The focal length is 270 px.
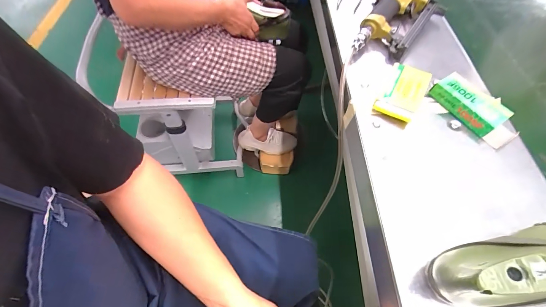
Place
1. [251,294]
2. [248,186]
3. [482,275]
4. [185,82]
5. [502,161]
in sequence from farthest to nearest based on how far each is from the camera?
[248,186] > [185,82] > [502,161] > [251,294] > [482,275]

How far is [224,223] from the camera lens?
1.614 feet

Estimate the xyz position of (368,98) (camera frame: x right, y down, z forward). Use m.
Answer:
(0.157, -0.090, 0.447)

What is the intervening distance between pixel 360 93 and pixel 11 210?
0.443 metres

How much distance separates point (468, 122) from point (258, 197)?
85.9cm

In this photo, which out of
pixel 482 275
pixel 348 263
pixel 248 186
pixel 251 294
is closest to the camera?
pixel 482 275

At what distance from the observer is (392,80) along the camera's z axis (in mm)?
453

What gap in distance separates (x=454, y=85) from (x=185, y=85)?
63.3cm

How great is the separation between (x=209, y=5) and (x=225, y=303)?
591 mm

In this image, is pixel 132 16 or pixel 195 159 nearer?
pixel 132 16

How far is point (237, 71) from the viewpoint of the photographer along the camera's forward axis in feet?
2.462

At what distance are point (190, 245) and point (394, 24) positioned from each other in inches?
22.51

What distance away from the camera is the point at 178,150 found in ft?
3.286

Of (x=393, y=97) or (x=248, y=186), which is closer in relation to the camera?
(x=393, y=97)

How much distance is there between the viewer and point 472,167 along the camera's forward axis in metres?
0.413

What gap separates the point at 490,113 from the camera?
40.5cm

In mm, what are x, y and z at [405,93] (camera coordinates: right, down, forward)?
(212, -96, 434)

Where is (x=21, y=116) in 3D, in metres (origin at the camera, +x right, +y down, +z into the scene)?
(-0.175, -0.026, 0.190)

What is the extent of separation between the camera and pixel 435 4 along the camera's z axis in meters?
0.555

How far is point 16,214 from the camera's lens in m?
0.182

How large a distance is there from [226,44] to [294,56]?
214 millimetres

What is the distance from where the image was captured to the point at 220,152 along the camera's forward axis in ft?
4.214

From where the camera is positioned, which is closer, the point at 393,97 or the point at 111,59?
the point at 393,97
